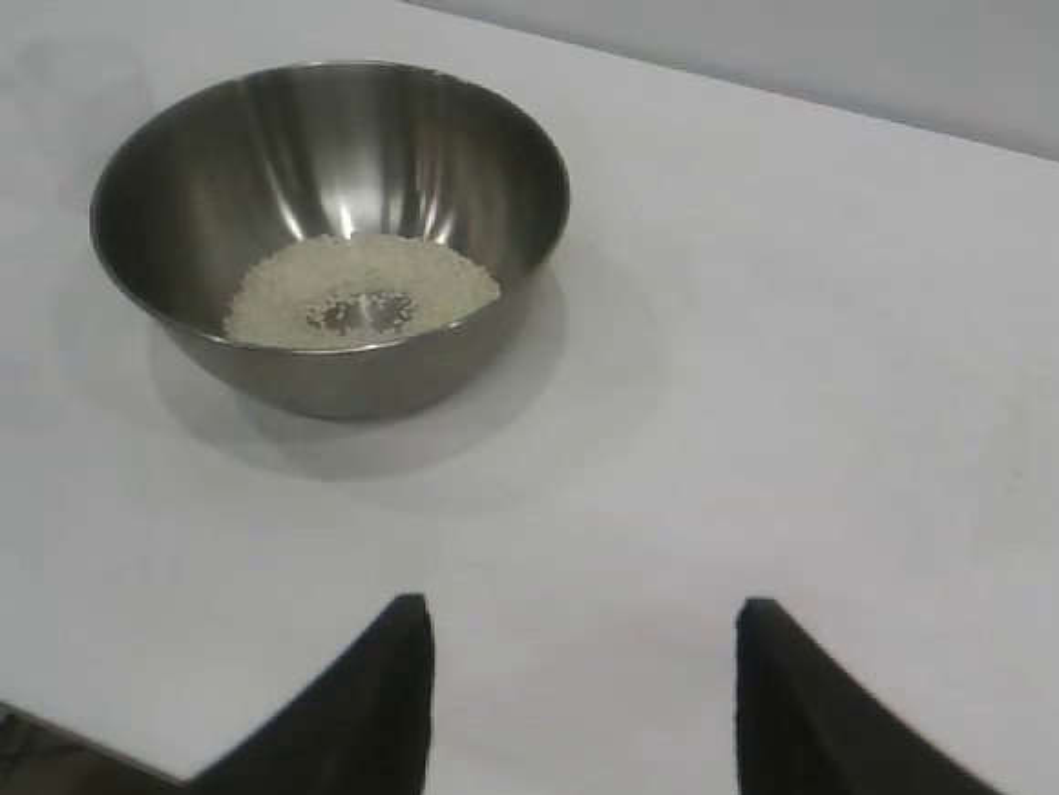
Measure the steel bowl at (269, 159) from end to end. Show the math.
Real size ≈ 21.1 cm
Opposite edges: (134, 133), (524, 314)
Size in pixels = √((524 - 134)² + (314 - 133)²) = 430 px
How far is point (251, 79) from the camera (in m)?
0.499
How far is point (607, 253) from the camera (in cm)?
56.8
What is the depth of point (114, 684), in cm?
37.8
